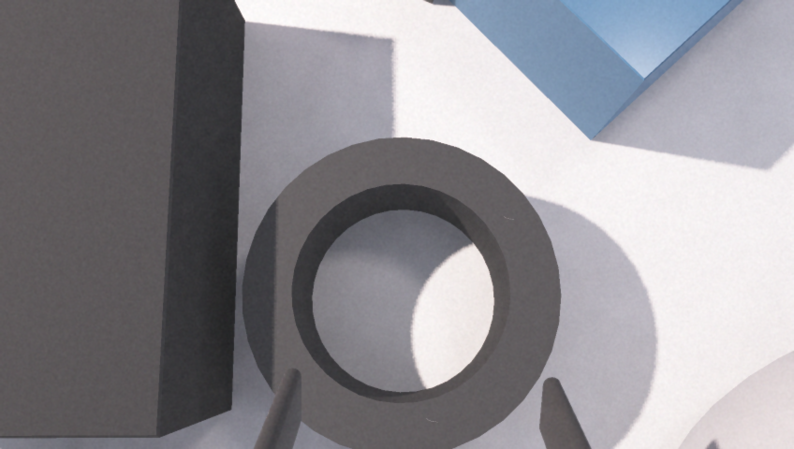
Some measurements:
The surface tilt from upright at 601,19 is 90 degrees.
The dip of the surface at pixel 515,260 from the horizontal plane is 0 degrees.
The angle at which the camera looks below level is 80 degrees.
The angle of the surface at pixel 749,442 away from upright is 3 degrees.
